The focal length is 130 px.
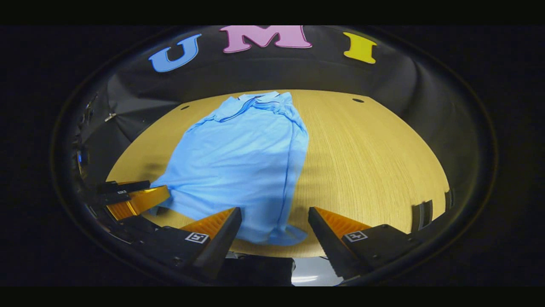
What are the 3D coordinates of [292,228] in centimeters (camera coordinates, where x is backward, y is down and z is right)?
(-15.4, 10.1, 2.7)

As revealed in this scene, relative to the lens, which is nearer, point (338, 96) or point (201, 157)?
point (201, 157)

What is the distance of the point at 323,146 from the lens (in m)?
0.253

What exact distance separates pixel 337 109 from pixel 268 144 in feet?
1.039

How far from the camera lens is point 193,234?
6.8 centimetres

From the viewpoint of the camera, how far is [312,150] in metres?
0.249

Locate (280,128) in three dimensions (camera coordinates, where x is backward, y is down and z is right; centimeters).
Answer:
(-30.6, -9.6, 2.0)

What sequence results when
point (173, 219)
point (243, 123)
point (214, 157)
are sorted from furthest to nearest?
1. point (243, 123)
2. point (214, 157)
3. point (173, 219)

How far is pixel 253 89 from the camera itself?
0.603m

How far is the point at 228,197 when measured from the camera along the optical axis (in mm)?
193

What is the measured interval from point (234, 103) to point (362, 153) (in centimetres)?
49.1

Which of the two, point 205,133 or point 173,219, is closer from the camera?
point 173,219

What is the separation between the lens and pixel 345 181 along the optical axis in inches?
7.62

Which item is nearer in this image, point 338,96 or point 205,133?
point 205,133

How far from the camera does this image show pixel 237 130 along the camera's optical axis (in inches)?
12.89

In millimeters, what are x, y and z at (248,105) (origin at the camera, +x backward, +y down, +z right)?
(-421, -242, -91)

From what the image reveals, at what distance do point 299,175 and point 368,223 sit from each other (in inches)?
6.27

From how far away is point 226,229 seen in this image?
0.095 m

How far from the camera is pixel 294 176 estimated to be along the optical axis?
209 millimetres

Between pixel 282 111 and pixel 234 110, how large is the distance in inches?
7.08

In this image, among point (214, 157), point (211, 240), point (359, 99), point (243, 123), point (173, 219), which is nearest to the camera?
point (211, 240)

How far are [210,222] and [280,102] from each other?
45.8cm

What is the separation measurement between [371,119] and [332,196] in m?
0.393
